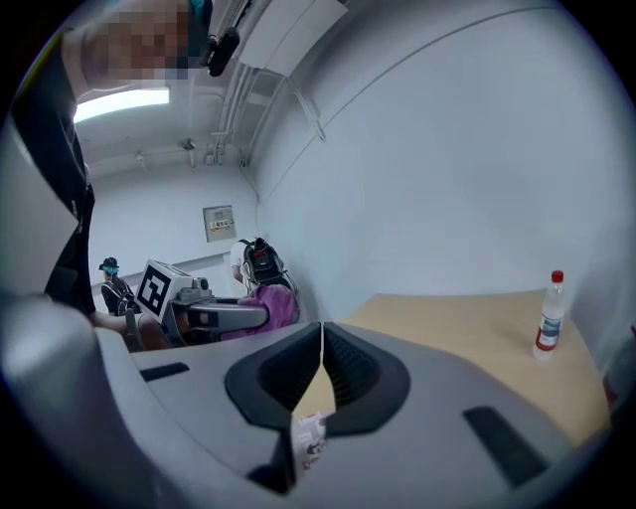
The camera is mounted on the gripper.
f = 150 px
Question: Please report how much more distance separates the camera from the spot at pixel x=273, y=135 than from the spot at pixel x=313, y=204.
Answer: 0.363 m

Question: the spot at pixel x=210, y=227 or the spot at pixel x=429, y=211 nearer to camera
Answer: the spot at pixel x=429, y=211

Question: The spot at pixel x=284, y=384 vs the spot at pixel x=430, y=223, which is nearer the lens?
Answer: the spot at pixel x=284, y=384

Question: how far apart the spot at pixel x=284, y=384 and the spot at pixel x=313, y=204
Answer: 1.520 m

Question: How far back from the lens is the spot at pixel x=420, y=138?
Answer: 0.613 m

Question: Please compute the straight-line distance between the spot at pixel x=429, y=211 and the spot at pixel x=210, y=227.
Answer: 2.873 m

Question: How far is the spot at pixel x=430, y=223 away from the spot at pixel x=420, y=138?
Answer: 0.475 m

